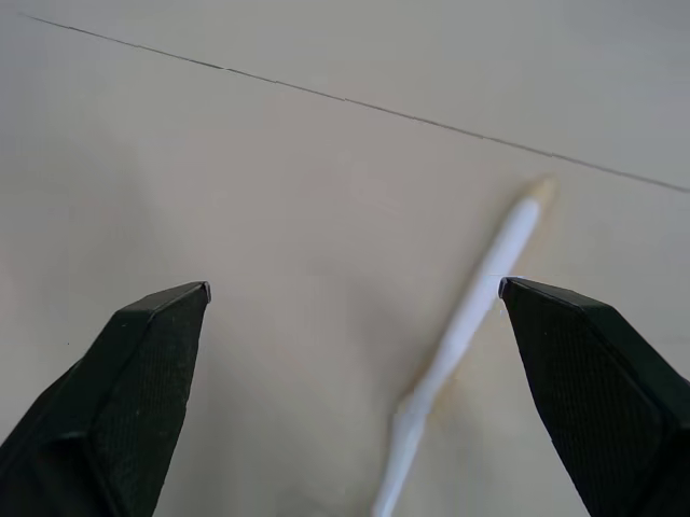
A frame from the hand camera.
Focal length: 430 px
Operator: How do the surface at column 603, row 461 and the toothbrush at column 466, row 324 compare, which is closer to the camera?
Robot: The surface at column 603, row 461.
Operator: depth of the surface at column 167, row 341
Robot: Approximately 0.077 metres.
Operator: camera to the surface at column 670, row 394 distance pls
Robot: Approximately 0.057 metres.
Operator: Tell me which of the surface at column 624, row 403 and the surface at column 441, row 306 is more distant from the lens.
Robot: The surface at column 441, row 306.
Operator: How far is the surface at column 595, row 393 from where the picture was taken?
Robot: Approximately 0.067 metres.
